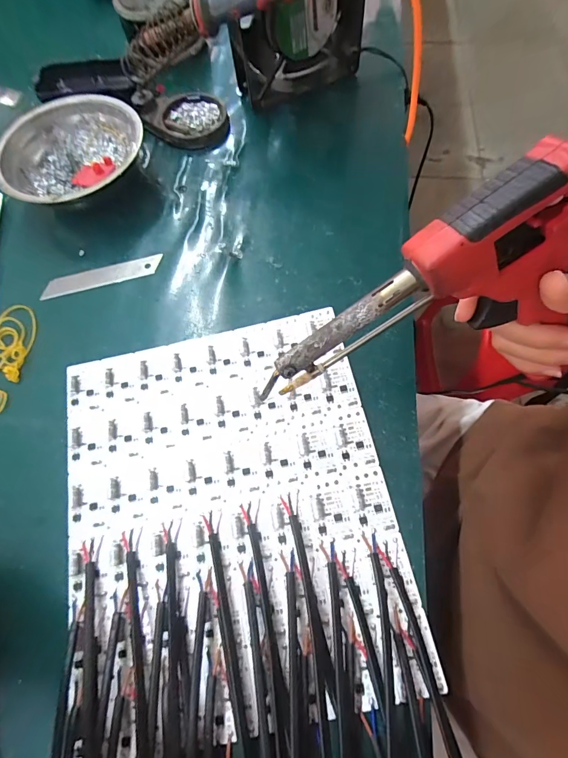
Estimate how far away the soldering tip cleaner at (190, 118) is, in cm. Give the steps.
Edge pixels: (143, 125), (229, 117)
True size ≈ 8.7 cm
Size in the image = sqrt((229 - 143)^2 + (125 - 117)^2) = 86 px
Focal length ≈ 370 px
Depth = focal length * true size / size in the image = 370 * 8.7 / 86 = 37.4 cm
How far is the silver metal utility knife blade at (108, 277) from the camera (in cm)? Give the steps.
Edge pixels: (43, 291), (159, 263)
True size ≈ 10.0 cm
Size in the image = sqrt((159 - 43)^2 + (291 - 263)^2) = 119 px
Depth = focal length * true size / size in the image = 370 * 10.0 / 119 = 31.1 cm
